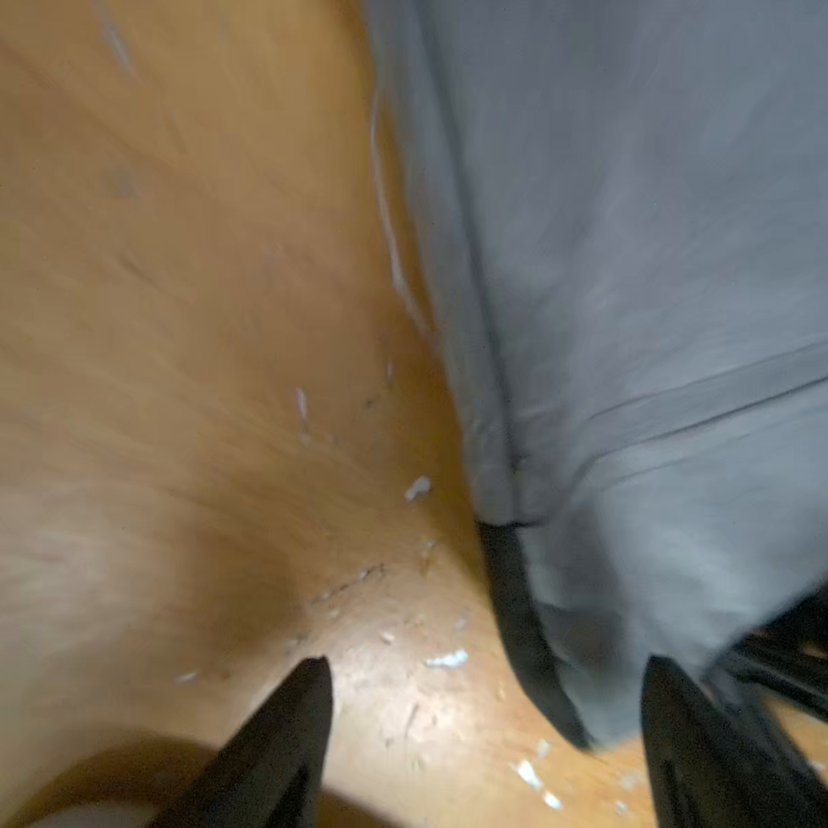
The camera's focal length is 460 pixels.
teleop check: sideways distance from claw to the grey laptop bag @ (769, 286)?
Right: 0.080 m
Along the approach axis only, how far from the fingertips to the grey laptop bag @ (769, 286)?
0.059 m
In the wrist image, what vertical offset does the grey laptop bag @ (769, 286) have from the end effector's pointing axis?
Up: 0.060 m
